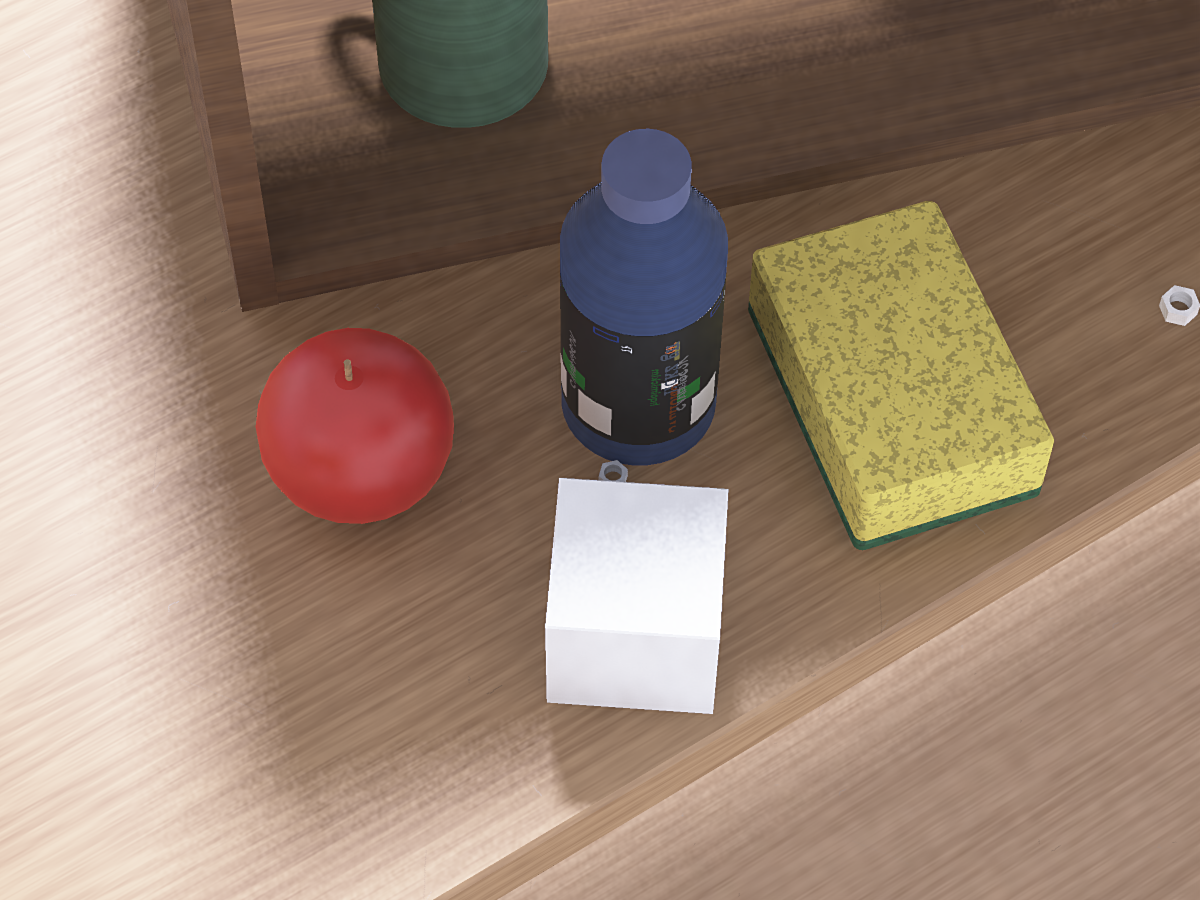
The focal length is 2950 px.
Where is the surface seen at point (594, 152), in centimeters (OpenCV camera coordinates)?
(-0.2, -11.6, 115.3)

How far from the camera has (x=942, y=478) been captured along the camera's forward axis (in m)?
1.053

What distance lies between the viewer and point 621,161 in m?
0.986

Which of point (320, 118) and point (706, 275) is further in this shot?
point (320, 118)

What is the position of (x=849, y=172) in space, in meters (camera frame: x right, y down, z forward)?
(0.098, -0.109, 1.160)

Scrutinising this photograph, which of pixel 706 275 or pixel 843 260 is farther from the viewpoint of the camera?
pixel 843 260

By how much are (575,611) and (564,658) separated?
2.4 cm

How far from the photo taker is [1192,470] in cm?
111.8

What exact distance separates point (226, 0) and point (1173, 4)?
0.417 metres

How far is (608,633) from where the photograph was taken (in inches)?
39.29

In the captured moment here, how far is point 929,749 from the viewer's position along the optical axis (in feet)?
5.955

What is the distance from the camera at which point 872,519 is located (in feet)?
3.479

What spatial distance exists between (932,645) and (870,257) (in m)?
0.784

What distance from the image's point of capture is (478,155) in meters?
1.152

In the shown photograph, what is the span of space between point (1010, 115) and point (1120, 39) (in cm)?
6.0

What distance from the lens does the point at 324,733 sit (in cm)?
104.2

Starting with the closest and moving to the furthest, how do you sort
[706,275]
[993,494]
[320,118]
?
[706,275] → [993,494] → [320,118]
